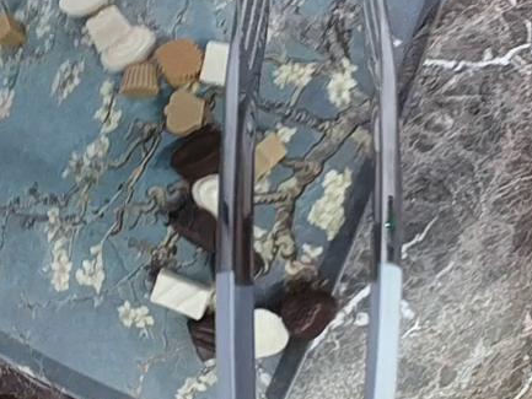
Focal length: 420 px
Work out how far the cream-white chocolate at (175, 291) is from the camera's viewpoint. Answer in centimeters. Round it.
Approximately 24cm.

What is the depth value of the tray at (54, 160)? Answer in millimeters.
That's 248mm.

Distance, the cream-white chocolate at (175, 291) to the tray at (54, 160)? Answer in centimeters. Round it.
I'd say 12cm.

